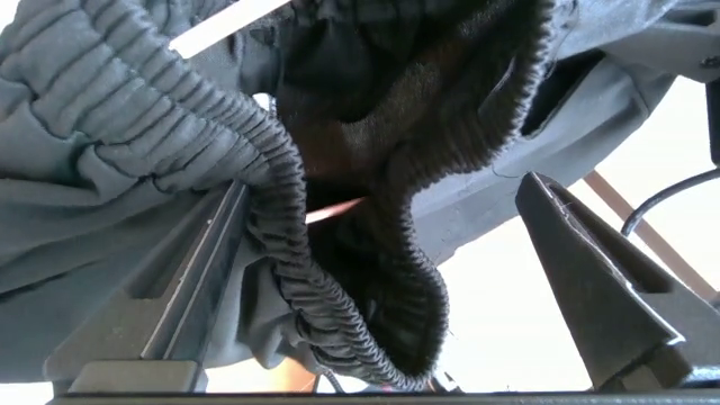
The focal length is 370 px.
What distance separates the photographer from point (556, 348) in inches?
48.93

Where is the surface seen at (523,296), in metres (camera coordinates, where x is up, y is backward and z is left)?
(-0.338, -1.304, -0.601)

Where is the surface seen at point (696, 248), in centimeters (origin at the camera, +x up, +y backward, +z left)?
(-15.7, -124.0, -117.4)

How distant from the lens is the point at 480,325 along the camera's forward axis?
4.124 feet

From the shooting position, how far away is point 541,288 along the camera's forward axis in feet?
4.312

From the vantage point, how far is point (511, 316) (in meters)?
1.274

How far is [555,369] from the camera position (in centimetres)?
121.8

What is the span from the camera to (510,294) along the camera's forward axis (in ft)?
4.275

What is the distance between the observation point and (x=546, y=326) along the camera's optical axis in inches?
49.90

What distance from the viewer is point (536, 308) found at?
4.227ft

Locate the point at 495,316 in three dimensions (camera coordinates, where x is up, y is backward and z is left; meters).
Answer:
(-0.401, -1.271, -0.487)

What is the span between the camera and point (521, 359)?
4.013ft
